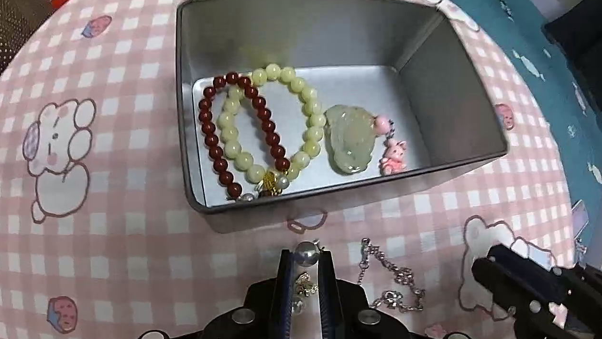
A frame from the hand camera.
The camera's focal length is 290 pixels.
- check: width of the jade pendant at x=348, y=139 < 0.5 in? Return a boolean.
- false
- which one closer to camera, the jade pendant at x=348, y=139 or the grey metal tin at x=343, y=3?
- The grey metal tin, by the look of it.
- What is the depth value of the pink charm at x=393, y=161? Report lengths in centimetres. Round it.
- Close to 18 cm.
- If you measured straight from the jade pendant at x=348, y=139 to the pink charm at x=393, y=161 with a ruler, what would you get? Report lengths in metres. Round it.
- The distance is about 0.03 m.
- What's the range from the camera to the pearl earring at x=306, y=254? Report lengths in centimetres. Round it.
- 13 cm, roughly.
